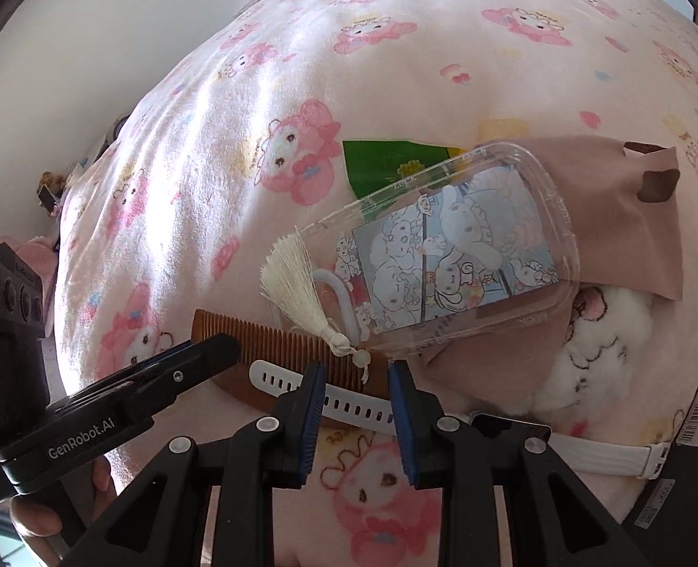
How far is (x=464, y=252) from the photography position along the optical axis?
0.363ft

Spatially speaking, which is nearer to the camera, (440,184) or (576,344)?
(576,344)

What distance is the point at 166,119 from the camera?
0.901 feet

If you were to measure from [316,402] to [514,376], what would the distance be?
7.7 centimetres

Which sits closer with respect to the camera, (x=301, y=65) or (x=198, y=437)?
(x=198, y=437)

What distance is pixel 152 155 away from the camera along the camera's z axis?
0.254 meters

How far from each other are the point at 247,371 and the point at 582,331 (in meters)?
0.158

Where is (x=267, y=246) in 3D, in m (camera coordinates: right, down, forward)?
(-0.051, -0.023, 0.176)

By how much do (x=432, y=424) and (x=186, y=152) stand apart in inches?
11.35

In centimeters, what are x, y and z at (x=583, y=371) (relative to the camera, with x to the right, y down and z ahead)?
(9.3, 3.4, 8.6)

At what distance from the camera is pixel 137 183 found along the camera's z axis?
0.806 feet

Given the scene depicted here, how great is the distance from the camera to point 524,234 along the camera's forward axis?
3.85 inches

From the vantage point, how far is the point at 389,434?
0.115 m

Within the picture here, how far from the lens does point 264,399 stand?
0.466 feet

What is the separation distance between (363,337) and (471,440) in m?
0.073

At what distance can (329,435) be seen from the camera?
133 millimetres

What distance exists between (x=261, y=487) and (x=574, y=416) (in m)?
0.129

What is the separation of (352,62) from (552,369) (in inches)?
10.19

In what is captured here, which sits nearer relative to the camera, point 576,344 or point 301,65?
point 576,344

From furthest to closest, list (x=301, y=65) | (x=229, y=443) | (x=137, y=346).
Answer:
(x=301, y=65) → (x=137, y=346) → (x=229, y=443)

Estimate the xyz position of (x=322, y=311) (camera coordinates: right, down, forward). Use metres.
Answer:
(-0.013, 0.014, 0.141)

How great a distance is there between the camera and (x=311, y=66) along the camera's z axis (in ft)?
0.704

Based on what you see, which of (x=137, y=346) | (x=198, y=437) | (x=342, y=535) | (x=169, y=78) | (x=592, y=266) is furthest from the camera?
(x=169, y=78)
